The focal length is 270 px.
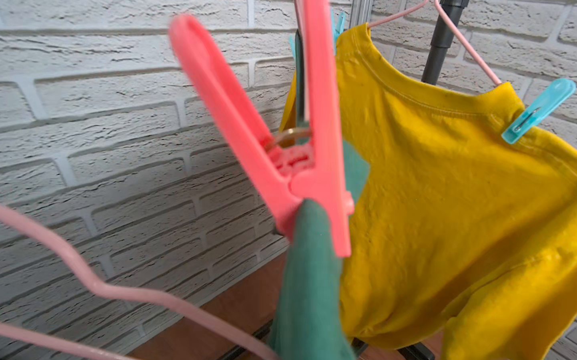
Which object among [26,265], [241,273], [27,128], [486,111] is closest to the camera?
[486,111]

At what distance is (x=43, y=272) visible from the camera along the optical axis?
43.6 cm

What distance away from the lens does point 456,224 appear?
0.287 metres

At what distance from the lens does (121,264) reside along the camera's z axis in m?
0.513

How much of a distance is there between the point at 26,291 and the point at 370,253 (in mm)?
529

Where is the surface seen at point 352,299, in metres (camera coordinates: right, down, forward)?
(0.118, 0.205, 0.467)

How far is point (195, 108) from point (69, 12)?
0.181 m

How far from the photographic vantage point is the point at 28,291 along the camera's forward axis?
433mm

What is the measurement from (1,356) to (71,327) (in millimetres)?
84

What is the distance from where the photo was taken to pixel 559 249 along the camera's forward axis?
0.659ft

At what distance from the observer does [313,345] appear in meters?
0.057

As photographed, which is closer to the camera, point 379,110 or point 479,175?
point 479,175

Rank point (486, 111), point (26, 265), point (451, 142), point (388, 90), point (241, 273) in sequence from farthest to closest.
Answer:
point (241, 273), point (26, 265), point (388, 90), point (451, 142), point (486, 111)

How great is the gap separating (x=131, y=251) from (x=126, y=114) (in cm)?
23.7

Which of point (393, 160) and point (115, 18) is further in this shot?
point (115, 18)

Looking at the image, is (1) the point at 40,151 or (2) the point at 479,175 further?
(1) the point at 40,151

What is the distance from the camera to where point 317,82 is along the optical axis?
8.2 centimetres

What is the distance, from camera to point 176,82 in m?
0.453

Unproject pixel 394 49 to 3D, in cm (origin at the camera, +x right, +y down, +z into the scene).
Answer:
(23.7, -26.7, 59.7)

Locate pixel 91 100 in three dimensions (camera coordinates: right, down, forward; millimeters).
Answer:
(-261, -97, 394)

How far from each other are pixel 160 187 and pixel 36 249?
0.181 metres

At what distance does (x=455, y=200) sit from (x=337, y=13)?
0.484 meters

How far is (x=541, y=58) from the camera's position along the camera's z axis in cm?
41.3
